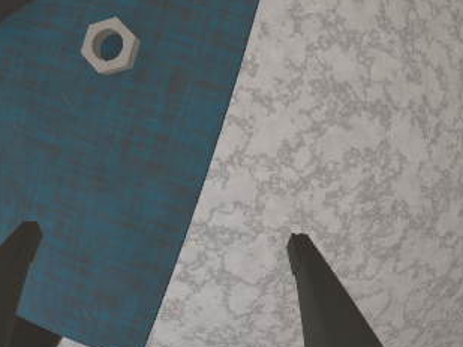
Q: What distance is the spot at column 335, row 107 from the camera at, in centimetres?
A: About 97 centimetres.
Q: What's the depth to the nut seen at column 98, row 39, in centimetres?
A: Its depth is about 22 centimetres.
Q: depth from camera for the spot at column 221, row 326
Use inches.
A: About 44 inches from the camera.
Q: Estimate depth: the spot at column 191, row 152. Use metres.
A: 0.25 metres from the camera.
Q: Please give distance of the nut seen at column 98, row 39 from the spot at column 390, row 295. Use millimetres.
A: It's about 1359 millimetres.
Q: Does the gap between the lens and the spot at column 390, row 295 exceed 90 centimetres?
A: yes
